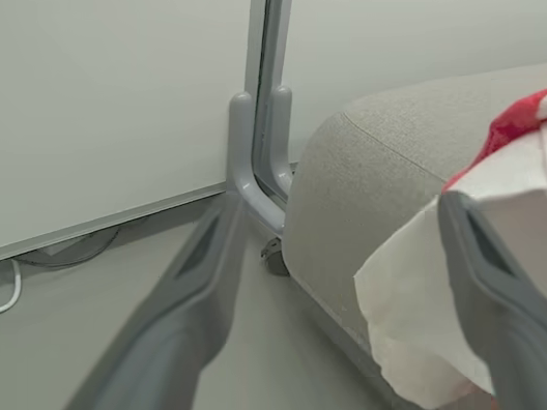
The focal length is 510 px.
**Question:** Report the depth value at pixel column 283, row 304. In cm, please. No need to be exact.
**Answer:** ~76 cm

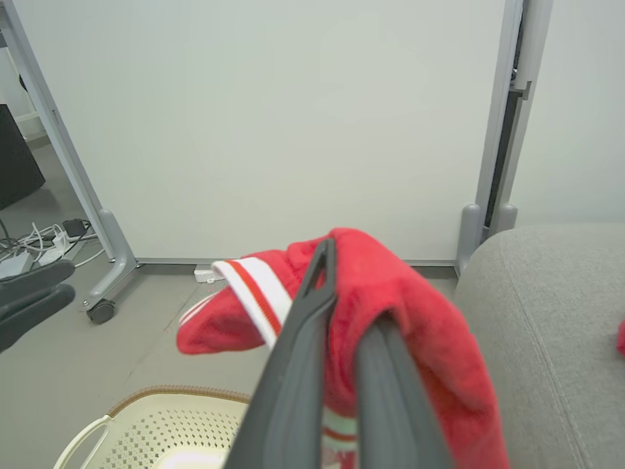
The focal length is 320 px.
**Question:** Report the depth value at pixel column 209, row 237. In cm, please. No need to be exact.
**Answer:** ~88 cm

